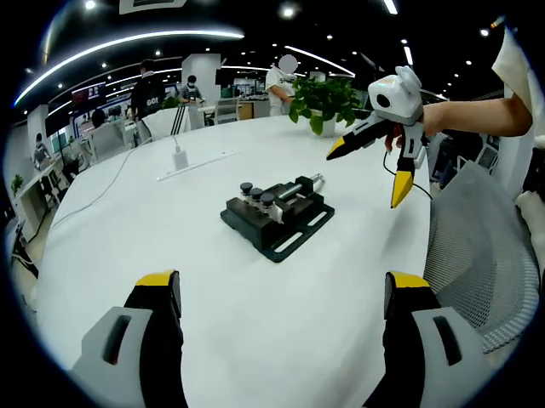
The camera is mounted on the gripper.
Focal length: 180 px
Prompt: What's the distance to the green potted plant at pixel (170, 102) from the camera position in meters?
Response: 2.231

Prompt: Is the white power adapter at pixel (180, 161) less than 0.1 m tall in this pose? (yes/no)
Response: Yes.

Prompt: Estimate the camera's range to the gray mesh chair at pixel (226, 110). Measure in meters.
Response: 2.817

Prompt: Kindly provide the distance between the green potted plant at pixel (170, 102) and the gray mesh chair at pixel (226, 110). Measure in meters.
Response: 1.025

